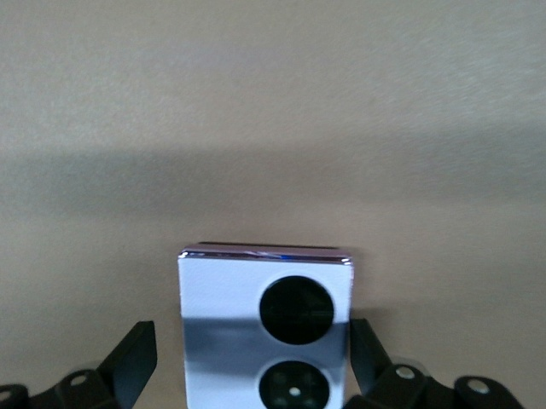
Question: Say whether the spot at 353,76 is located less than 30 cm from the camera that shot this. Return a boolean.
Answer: True

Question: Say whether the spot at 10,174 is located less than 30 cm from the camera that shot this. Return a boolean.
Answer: True

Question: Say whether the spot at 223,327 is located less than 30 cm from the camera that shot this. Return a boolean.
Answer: True

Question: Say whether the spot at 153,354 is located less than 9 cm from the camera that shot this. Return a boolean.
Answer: False

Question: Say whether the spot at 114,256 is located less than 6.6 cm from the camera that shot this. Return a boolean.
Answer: False

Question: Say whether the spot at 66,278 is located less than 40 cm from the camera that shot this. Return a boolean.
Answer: True

